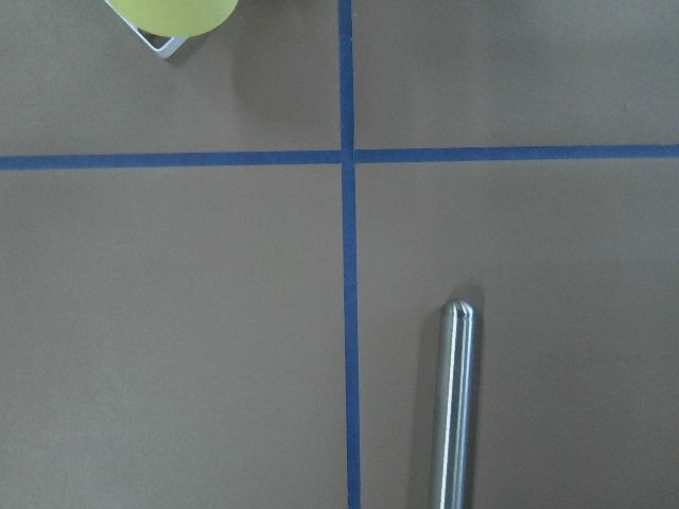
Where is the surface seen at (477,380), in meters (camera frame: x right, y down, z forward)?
(0.103, 0.092, 0.368)

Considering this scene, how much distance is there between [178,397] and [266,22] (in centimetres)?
27.8

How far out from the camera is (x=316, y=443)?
367 mm

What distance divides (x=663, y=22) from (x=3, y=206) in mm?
497

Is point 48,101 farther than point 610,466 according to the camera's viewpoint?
No

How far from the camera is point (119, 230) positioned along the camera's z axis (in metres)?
0.355

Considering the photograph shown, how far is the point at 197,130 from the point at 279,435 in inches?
9.06

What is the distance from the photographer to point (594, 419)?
0.373 metres

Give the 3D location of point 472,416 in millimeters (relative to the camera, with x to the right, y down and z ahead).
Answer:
(99, 119, 369)

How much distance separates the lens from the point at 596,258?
0.367 meters

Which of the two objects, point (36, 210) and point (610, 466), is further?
point (610, 466)

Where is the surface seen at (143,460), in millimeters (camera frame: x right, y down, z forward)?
(-145, 150, 364)

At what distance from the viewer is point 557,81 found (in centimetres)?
35.9

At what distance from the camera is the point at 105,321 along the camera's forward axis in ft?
1.174

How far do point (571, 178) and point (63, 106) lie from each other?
0.370 m

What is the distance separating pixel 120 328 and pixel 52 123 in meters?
0.154

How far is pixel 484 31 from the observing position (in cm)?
35.5

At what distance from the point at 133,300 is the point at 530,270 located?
0.292 m

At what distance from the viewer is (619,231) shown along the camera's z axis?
0.366m

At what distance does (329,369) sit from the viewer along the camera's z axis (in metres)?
0.364
